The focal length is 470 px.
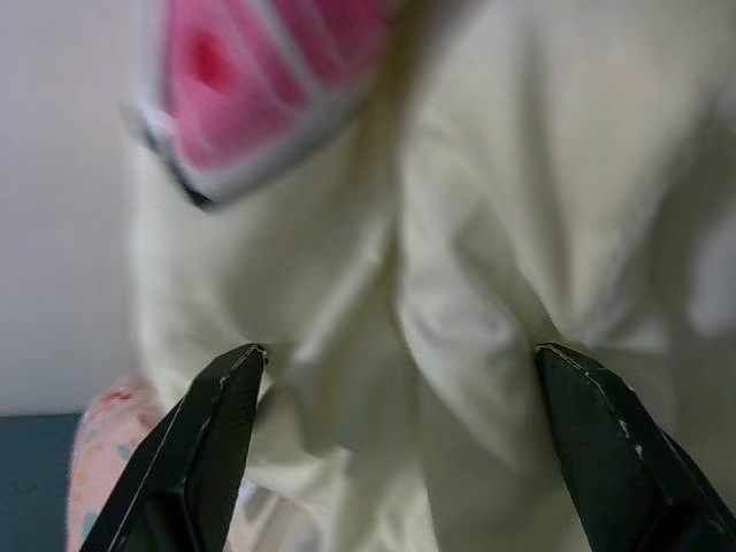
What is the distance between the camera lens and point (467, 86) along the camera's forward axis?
0.077m

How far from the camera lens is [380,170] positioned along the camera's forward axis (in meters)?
0.093

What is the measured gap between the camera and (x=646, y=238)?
8.3cm

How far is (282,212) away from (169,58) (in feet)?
0.101

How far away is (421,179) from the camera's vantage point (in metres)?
0.089

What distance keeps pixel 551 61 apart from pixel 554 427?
0.238 feet

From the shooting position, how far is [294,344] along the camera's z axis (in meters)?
0.111

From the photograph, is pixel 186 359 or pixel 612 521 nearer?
pixel 612 521

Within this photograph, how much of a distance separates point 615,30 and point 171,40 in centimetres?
6.3

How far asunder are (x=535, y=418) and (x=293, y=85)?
0.083 meters

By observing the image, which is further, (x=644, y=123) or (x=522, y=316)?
(x=522, y=316)

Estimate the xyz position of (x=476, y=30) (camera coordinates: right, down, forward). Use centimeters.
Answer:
(1.6, -3.8, 7.2)

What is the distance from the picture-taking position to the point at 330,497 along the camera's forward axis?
4.81 inches

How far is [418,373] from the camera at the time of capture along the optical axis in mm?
109

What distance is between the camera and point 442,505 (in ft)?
0.359

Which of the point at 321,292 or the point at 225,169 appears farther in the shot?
the point at 321,292

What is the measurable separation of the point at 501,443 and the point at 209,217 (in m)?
0.076

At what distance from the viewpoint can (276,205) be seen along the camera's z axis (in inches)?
3.30

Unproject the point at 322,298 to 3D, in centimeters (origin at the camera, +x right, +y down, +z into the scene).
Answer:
(-1.1, 0.6, 10.6)

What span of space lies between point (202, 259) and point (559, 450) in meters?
0.085

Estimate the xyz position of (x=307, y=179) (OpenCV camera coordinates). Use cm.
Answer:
(-1.2, -1.7, 8.3)
